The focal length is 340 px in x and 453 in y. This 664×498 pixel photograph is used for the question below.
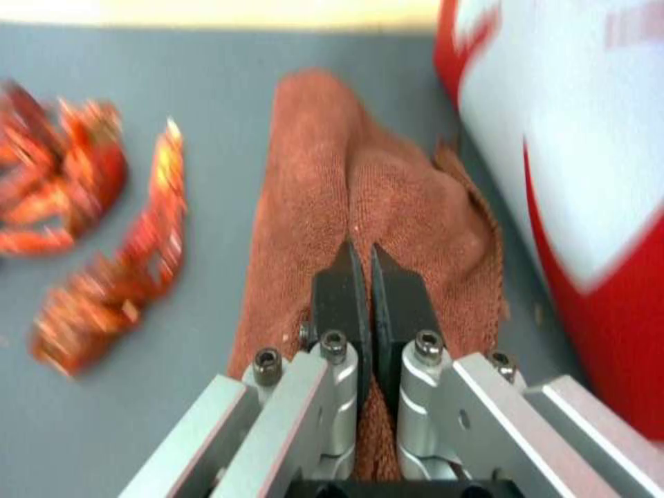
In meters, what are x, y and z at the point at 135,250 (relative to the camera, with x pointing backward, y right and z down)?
(-0.185, -0.109, 0.000)

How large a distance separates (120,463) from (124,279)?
6.3 cm

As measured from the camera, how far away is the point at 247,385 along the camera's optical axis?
0.269 feet

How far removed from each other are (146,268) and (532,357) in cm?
20.1

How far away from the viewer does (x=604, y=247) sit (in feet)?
0.405

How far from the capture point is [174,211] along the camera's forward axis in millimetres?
206

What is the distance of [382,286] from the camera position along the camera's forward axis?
11.2 centimetres

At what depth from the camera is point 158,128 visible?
0.904ft

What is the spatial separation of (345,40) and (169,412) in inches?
12.30

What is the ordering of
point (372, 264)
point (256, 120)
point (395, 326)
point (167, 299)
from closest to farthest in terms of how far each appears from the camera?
1. point (395, 326)
2. point (372, 264)
3. point (167, 299)
4. point (256, 120)

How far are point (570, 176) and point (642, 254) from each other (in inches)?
1.36

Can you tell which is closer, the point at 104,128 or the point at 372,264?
the point at 372,264

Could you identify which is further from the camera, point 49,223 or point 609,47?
point 49,223

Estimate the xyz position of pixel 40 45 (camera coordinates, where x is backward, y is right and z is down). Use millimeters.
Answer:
(-387, -338, -177)

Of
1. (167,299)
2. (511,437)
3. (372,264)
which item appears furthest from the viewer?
(167,299)

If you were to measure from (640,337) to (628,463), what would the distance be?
7.4 cm

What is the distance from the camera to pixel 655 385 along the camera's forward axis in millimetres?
112

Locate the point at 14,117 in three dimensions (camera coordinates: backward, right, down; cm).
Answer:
(-22.4, -21.3, -6.6)

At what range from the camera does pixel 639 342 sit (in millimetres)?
115

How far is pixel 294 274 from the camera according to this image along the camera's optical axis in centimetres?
14.8

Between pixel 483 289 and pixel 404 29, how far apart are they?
0.287m

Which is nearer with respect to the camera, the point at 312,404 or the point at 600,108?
the point at 312,404

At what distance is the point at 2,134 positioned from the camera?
0.222 meters
